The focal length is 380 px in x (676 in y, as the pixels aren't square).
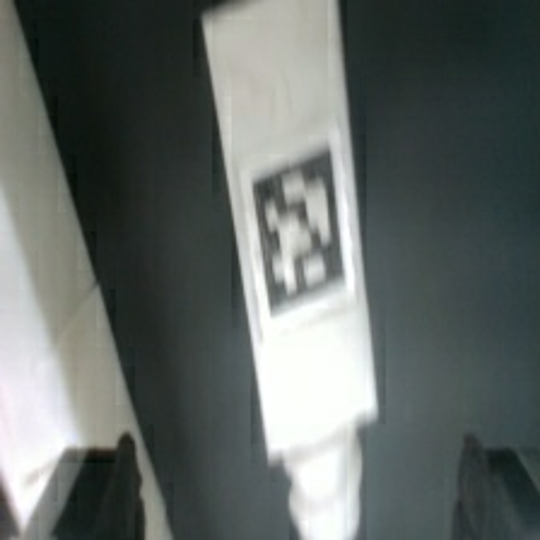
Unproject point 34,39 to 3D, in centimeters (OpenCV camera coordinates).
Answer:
(-6.7, -3.6, 10.7)

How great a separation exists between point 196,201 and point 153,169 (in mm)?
14

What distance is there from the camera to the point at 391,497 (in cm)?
13.8

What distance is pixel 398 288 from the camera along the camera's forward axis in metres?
0.127

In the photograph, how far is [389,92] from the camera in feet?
0.386

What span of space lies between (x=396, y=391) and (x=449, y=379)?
19mm

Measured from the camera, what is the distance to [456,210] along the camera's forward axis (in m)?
0.125

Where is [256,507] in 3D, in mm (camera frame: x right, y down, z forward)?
(-6, 48, 136)

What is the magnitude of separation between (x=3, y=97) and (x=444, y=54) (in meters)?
0.122

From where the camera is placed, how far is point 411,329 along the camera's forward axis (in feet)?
0.424

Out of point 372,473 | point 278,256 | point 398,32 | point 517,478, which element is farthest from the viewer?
point 372,473

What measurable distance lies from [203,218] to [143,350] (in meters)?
0.032

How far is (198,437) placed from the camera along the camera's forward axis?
130 millimetres

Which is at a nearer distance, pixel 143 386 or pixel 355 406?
pixel 355 406

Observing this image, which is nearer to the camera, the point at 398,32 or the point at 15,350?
the point at 15,350

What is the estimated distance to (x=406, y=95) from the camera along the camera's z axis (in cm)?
11.8

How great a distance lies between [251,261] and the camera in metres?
0.092

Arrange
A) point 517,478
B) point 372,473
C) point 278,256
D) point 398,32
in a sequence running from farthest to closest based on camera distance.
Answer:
point 372,473 > point 398,32 > point 278,256 > point 517,478

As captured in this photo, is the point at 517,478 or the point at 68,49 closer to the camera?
the point at 517,478

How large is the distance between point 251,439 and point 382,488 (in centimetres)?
4.8

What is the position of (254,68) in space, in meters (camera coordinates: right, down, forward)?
(-0.004, -0.025, 0.086)

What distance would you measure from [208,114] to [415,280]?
0.242ft

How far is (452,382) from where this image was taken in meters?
0.133
